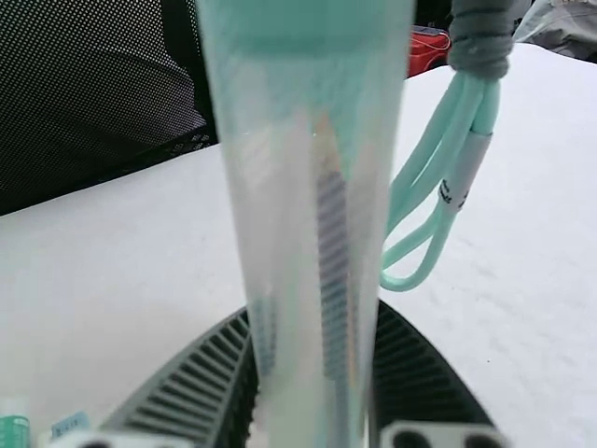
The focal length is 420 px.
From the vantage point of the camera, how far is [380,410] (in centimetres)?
8.5

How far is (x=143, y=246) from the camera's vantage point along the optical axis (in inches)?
13.45

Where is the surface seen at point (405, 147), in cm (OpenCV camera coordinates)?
(10.5, -7.8, 42.0)

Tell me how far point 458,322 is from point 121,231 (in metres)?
0.273

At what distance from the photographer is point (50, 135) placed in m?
0.500

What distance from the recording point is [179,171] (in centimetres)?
42.6

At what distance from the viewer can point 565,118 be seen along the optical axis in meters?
0.433

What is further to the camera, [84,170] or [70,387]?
[84,170]

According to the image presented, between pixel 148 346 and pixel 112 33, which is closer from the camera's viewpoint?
pixel 148 346

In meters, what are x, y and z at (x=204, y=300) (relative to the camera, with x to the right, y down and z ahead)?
(-0.065, 0.051, 0.290)

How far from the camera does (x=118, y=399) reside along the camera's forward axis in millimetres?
239

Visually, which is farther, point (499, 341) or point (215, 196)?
point (215, 196)

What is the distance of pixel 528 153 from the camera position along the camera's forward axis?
391mm

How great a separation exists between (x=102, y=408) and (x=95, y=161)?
0.396 metres

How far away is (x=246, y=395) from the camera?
0.098 m

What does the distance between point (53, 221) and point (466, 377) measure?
35.7cm

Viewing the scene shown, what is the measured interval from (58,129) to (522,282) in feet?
1.671
